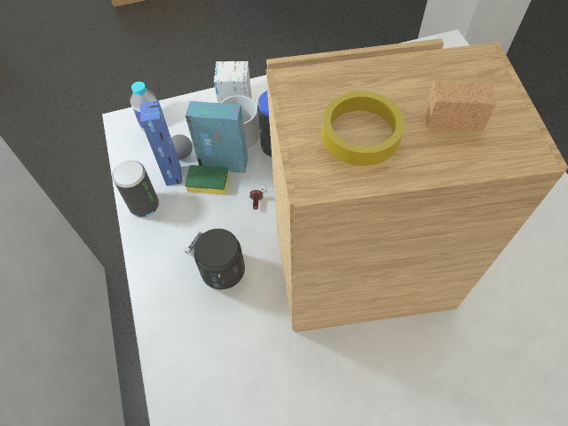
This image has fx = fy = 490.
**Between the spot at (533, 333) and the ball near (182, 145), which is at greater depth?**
The ball near (182, 145)

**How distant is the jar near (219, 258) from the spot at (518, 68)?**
203.9cm

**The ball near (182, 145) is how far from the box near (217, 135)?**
12.5cm

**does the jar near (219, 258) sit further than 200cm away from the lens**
No

